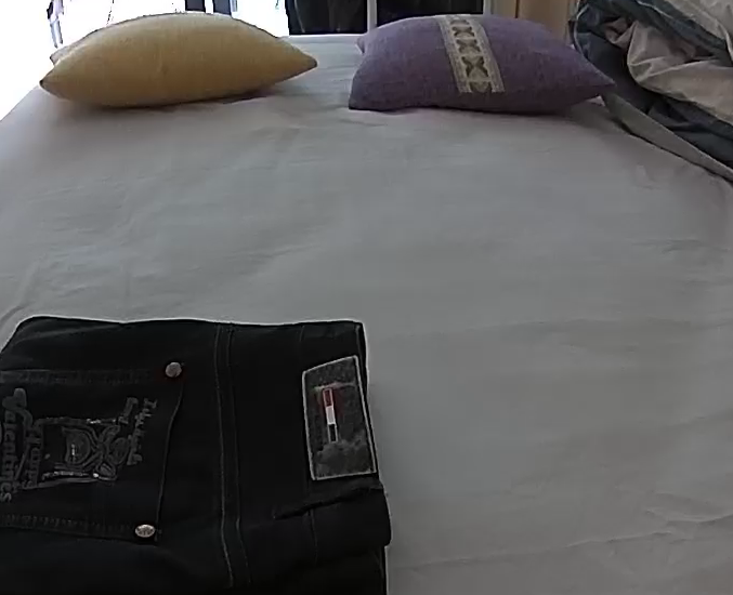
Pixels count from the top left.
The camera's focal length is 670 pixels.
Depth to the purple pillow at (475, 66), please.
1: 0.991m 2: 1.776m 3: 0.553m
1
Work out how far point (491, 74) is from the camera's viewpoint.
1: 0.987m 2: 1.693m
1
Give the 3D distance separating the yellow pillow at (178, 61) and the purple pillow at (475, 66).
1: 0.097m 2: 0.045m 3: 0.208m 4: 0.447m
4
